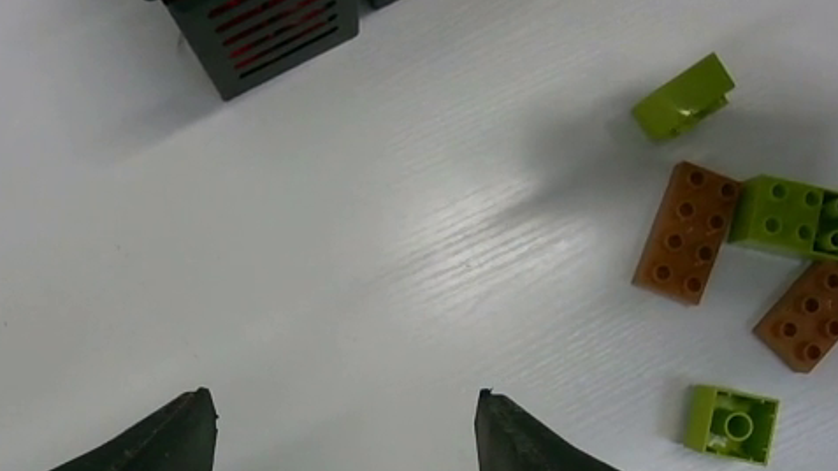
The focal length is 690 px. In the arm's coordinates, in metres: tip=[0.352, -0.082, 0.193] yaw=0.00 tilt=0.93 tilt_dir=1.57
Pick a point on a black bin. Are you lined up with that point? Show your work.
Black bin: at (287, 6)
Going straight down, the gripper lands at: (361, 385)
Error right in the image ≈ -0.026 m
Error up in the image ≈ 0.150 m
Image right, in the arm's axes = (cos(yaw), sin(yaw)) = (cos(0.00), sin(0.00)) = (1.000, 0.000)
Image up, in the arm's axes = (-sin(yaw), cos(yaw)) = (0.000, 1.000)
Move = error right × image right + error up × image up = -0.026 × (1.000, 0.000) + 0.150 × (0.000, 1.000) = (-0.026, 0.150) m
Goal = tip + move = (0.352, -0.082) + (-0.026, 0.150) = (0.326, 0.068) m
Length of the move = √((-0.026)² + 0.150²) = 0.152 m
Lined up (within 0.02 m)? 0.152 ≥ 0.02, so no
